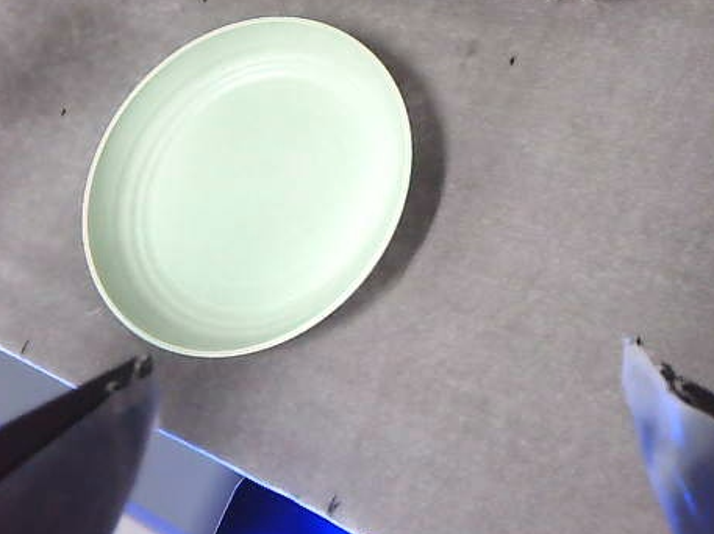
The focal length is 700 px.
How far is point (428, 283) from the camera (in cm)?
35.6
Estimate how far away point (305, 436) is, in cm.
35.2
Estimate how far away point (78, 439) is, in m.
0.10
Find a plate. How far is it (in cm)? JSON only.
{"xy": [247, 186], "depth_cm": 39.9}
